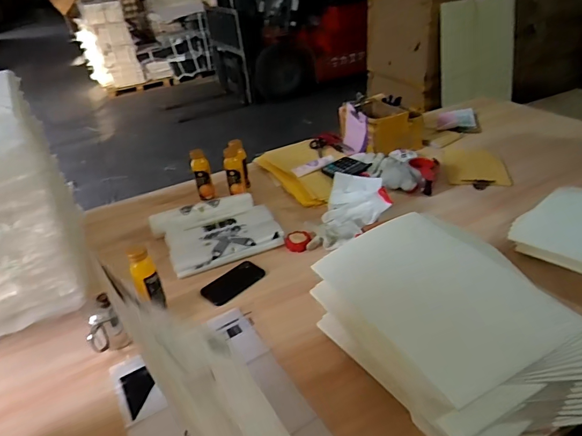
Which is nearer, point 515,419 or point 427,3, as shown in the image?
point 515,419

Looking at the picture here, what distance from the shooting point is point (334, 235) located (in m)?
1.049

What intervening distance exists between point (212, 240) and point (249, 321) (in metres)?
0.278

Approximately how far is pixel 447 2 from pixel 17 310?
2518 mm

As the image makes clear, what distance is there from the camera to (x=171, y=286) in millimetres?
981

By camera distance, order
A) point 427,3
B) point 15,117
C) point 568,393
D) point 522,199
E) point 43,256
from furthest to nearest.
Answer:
point 427,3, point 522,199, point 43,256, point 15,117, point 568,393

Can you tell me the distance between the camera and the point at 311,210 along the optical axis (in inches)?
46.42

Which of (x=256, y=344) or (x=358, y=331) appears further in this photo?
(x=256, y=344)

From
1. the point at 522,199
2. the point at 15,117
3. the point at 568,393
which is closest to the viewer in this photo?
the point at 568,393

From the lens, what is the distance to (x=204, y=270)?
1004 mm

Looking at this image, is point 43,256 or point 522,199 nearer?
point 43,256

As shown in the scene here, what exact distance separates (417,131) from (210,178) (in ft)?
2.301

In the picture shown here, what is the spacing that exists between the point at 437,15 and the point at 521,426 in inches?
86.52

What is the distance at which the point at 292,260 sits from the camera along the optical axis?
1.057 metres

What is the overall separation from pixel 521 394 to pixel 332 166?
837mm

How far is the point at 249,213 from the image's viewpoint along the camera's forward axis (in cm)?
113.7

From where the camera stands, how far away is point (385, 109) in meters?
1.439

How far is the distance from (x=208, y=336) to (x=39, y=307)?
0.503 metres

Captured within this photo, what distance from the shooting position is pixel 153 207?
1274mm

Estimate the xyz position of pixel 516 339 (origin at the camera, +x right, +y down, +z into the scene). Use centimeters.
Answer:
(35.7, 19.3, 66.1)

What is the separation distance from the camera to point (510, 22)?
198.6cm

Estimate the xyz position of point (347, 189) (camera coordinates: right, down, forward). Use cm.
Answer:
(15.2, -7.7, 111.8)

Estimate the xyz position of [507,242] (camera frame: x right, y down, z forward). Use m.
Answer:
(0.556, 0.063, 1.074)
